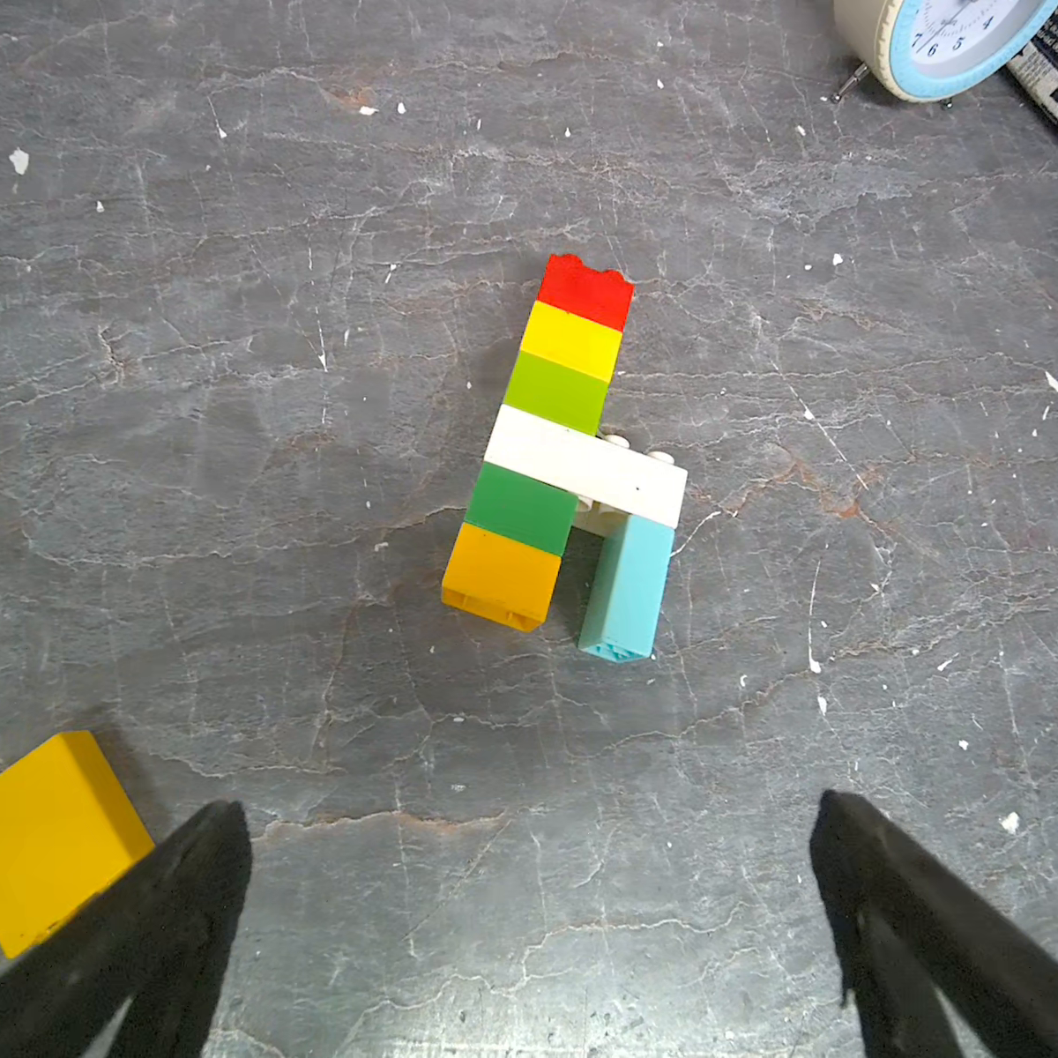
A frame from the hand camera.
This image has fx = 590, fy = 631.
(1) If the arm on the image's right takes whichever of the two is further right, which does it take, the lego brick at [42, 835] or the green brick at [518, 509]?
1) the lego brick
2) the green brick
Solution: 2) the green brick
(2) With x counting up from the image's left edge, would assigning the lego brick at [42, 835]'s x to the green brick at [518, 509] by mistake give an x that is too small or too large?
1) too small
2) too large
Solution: 1) too small
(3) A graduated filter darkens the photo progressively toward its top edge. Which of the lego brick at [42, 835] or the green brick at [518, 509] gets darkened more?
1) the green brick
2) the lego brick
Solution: 1) the green brick
